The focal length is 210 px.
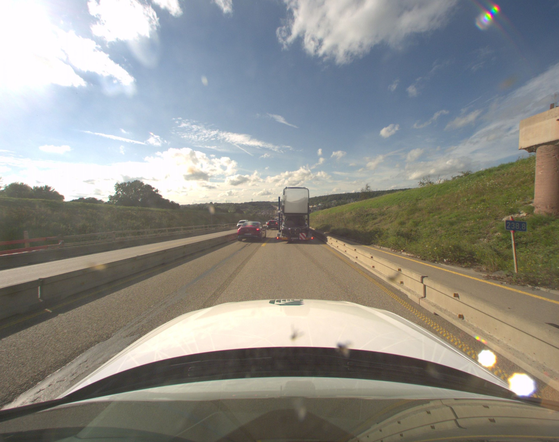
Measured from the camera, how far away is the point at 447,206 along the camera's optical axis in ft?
48.3

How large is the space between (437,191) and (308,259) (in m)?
21.3

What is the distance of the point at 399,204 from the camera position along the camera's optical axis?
1075 inches

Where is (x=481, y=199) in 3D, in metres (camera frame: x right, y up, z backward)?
(11.82, 1.17, -12.50)

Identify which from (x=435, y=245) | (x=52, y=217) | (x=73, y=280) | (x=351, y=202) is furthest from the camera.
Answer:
(x=351, y=202)

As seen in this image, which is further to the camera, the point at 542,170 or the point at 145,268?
the point at 542,170

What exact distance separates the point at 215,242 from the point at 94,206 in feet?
211

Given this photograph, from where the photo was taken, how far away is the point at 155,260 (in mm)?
7216

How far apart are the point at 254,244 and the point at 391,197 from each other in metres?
29.9

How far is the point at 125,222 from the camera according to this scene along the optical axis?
5800 cm

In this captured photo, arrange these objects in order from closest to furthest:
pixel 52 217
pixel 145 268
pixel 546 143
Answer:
pixel 145 268 → pixel 546 143 → pixel 52 217

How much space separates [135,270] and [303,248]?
297 inches

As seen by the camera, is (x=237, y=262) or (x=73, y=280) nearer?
(x=73, y=280)

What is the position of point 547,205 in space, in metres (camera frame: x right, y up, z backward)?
(10.76, 0.57, -8.52)

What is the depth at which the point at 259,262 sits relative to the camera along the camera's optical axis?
7637mm

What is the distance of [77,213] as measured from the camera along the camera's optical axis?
4861 cm

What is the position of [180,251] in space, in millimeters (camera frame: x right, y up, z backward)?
(-4361, -1322, -8834)

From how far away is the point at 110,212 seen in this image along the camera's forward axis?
194 feet

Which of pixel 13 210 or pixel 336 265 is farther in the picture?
pixel 13 210

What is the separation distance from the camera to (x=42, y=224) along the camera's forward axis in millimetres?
38615

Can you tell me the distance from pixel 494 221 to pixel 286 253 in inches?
397

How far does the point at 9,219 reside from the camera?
3526 centimetres

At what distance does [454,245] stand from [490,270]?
154 cm
